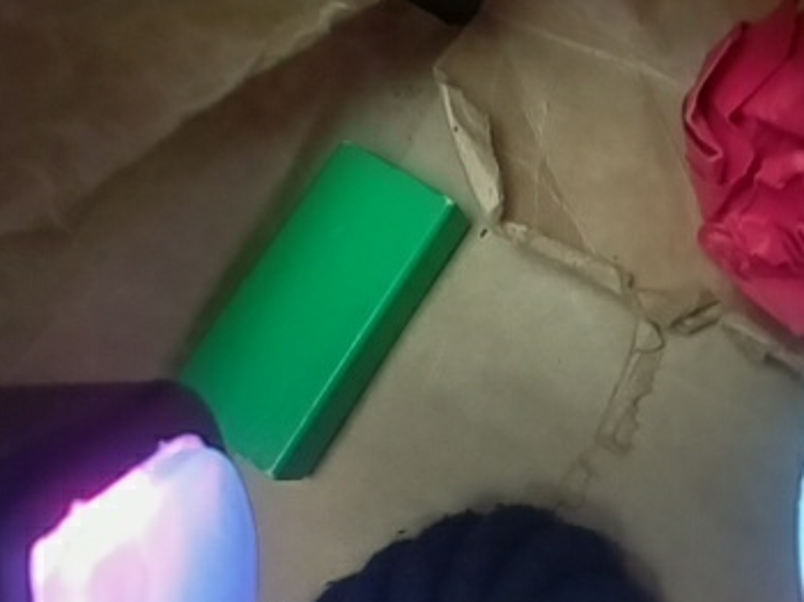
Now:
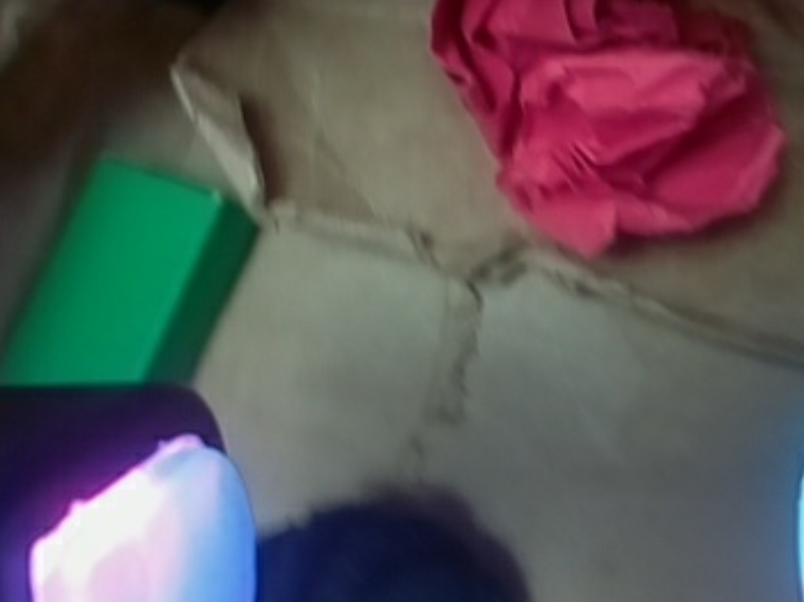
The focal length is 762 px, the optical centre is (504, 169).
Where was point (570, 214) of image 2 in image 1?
[788, 294]
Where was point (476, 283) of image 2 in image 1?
[665, 329]
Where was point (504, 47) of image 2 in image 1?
[750, 127]
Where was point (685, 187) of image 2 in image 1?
out of view
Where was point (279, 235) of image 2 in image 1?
[481, 241]
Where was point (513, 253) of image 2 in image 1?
[704, 309]
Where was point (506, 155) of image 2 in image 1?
[716, 219]
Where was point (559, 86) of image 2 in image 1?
[801, 176]
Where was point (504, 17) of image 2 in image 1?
[763, 105]
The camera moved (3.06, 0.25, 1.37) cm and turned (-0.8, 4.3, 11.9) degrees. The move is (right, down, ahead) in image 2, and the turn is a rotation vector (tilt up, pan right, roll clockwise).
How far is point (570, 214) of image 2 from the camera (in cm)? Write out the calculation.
Same point in image 1: (788, 294)
Lens distortion: small
Corrected for the turn = (788, 294) rotated by (0.8, -4.3, -11.9) degrees = (742, 226)
Shift in x = 742 - 570 = 172 px
Pixels from centre = 742 - 504 = 238 px
Depth = (focal length * move right - pixels from centre * move ahead) / shift = (762 * 3.06 - 238 * 1.37) / 172 = (2331.72 - 326.06) / 172 = 2005.66 / 172 = 11.7 cm
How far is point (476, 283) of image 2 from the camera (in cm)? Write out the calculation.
Same point in image 1: (665, 329)
Lens distortion: small
Corrected for the turn = (665, 329) rotated by (0.8, -4.3, -11.9) degrees = (634, 286)
Shift in x = 634 - 476 = 158 px
Pixels from centre = 634 - 504 = 130 px
Depth = (focal length * move right - pixels from centre * move ahead) / shift = (762 * 3.06 - 130 * 1.37) / 158 = (2331.72 - 178.1) / 158 = 2153.62 / 158 = 13.6 cm
